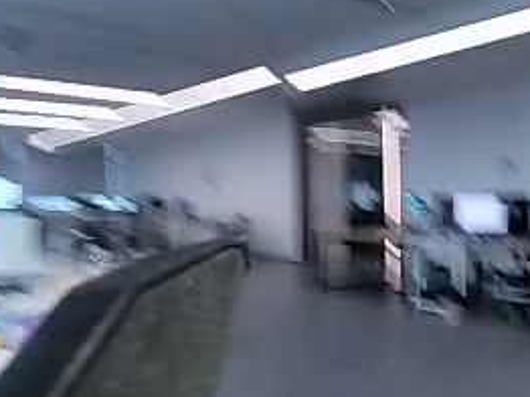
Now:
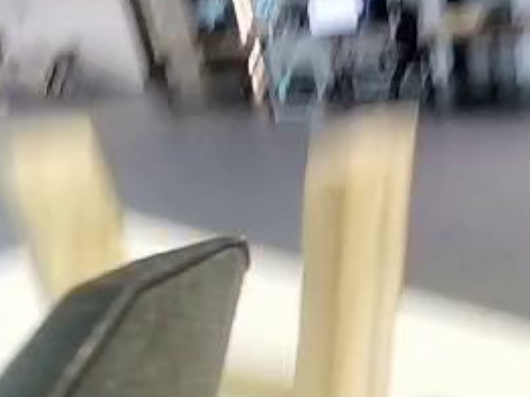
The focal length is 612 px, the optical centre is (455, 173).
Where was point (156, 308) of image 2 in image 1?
on the gripper
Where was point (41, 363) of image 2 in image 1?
on the gripper
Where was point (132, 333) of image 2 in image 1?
on the gripper
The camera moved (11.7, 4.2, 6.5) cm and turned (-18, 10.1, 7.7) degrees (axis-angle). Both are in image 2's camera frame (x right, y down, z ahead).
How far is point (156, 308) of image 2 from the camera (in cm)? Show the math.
In image 1: it moves with the camera, so can't triangulate
Depth by eye: about 7.4 cm
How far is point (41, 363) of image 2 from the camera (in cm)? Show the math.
In image 1: it moves with the camera, so can't triangulate
Depth by eye: about 6.1 cm
